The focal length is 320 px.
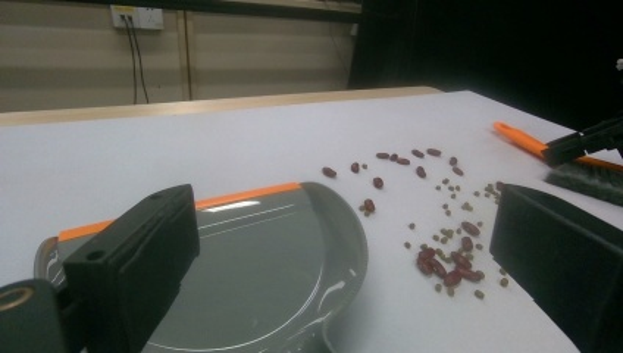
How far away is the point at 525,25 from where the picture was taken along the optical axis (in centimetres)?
91.5

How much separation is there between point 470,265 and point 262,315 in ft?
0.50

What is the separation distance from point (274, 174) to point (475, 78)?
3.423ft

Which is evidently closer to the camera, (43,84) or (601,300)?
(601,300)

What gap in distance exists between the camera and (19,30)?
0.99m

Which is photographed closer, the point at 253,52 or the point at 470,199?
the point at 470,199

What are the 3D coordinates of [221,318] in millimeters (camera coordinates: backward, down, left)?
(-171, 76, 49)

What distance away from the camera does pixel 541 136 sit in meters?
0.50

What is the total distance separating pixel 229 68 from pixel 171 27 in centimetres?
29.6

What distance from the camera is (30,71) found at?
1043mm

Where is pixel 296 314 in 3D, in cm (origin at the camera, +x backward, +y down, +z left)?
(-18.1, 7.8, 0.9)

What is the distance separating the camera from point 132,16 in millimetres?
1153

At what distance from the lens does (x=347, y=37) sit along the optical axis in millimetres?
1666

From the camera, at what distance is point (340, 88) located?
5.935ft

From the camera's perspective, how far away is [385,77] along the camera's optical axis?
156.3cm

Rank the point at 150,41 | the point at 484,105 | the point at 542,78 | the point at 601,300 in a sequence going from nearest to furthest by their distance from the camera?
1. the point at 601,300
2. the point at 484,105
3. the point at 542,78
4. the point at 150,41

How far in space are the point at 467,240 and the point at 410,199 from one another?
0.207ft

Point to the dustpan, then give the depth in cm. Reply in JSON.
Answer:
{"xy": [257, 271], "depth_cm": 20.2}
